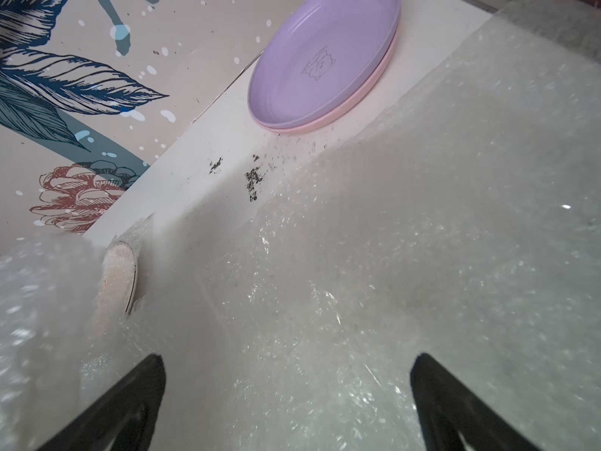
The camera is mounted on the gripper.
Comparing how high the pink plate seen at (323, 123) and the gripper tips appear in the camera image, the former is higher.
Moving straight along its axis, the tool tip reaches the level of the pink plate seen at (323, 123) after 23.6 cm.
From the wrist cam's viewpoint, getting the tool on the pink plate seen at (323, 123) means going up.
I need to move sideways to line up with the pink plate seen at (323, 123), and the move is 3.8 cm to the right.
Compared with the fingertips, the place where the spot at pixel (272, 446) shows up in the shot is lower.
